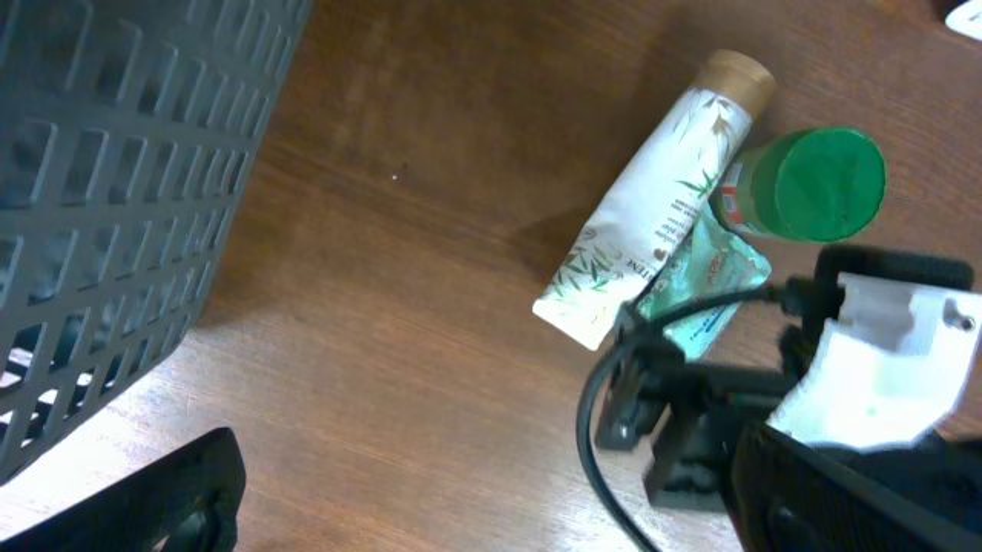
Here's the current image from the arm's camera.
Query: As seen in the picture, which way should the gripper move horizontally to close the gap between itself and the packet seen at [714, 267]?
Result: right
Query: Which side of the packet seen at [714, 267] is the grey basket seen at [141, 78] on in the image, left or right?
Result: left
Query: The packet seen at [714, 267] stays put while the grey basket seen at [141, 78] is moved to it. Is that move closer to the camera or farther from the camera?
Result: farther
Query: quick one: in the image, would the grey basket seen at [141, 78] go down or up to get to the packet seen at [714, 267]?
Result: down
